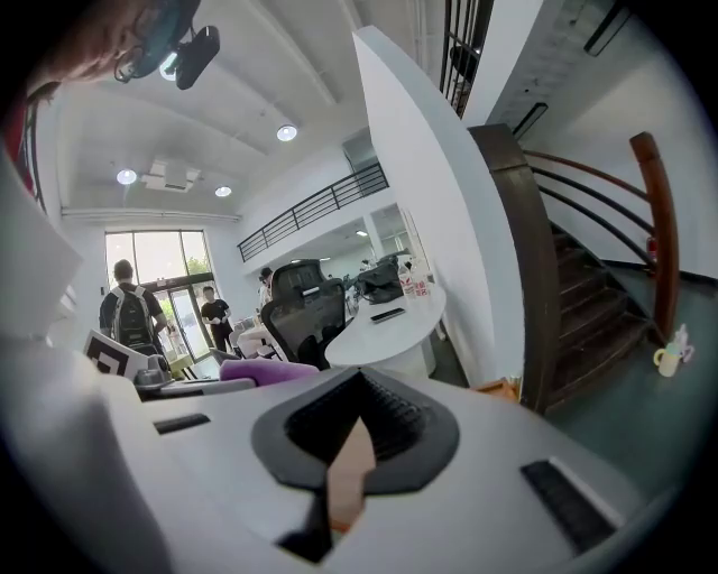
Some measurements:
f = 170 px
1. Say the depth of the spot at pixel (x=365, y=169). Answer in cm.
390.2 centimetres
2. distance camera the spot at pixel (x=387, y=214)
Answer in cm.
422.6 centimetres
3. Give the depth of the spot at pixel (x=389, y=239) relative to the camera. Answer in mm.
4393 millimetres
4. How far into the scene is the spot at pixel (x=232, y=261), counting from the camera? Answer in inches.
197.9 inches
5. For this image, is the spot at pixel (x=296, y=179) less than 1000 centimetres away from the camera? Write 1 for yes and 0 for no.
1
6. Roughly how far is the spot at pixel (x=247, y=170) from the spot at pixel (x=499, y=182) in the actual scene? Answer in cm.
645.4 centimetres
